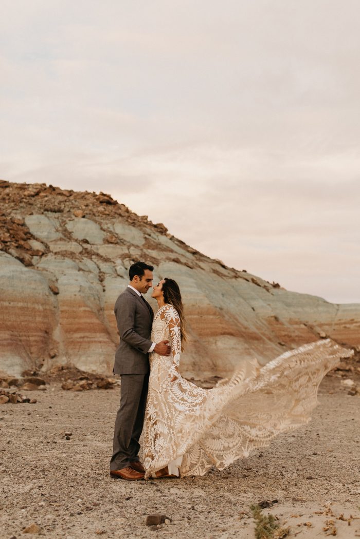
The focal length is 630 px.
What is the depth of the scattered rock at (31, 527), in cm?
546.1
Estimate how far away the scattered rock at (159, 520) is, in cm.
566.0
